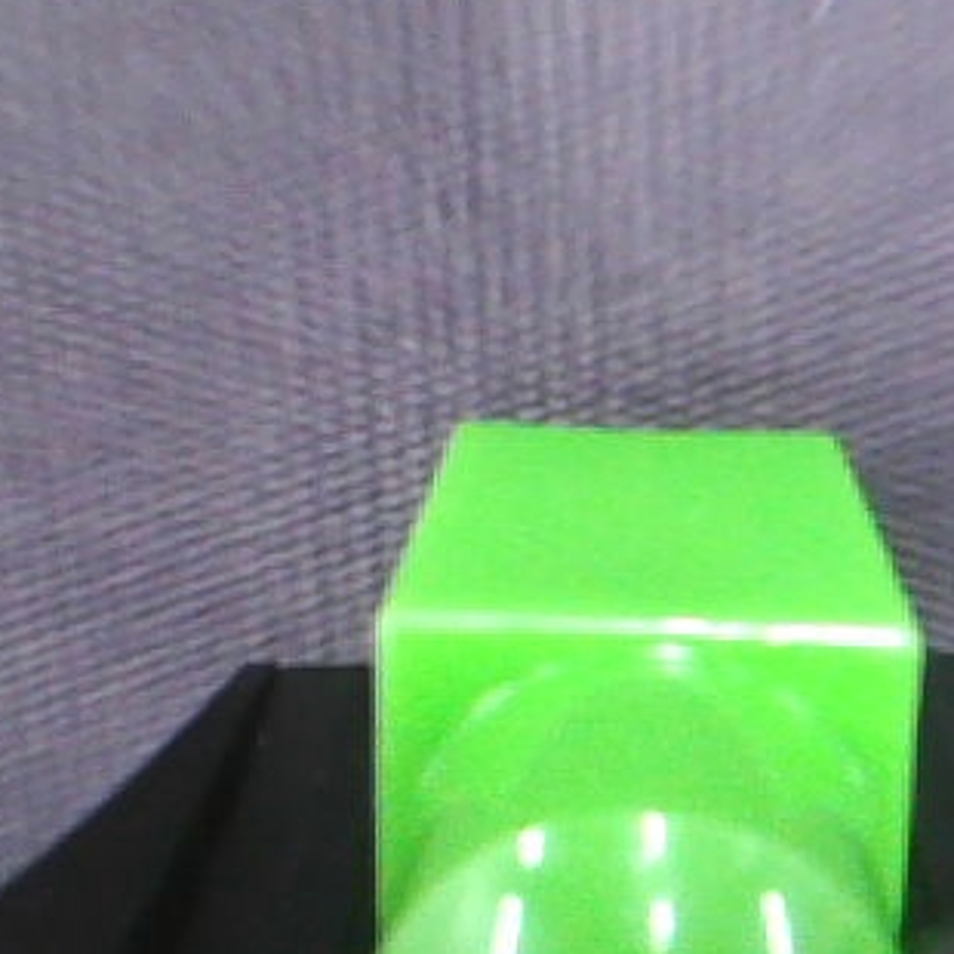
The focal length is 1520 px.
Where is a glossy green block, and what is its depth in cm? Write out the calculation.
Location: (653, 647)
Edges: (379, 774), (908, 798)
Size in the image = √((908 - 379)² + (798 - 774)²) = 530 px
Physical size ≈ 3.2 cm
Depth = focal length × physical size / size in the image = 1520 × 3.2 / 530 = 9.2 cm
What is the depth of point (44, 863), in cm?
8.3
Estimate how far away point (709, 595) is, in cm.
9.6
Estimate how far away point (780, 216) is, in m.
0.14
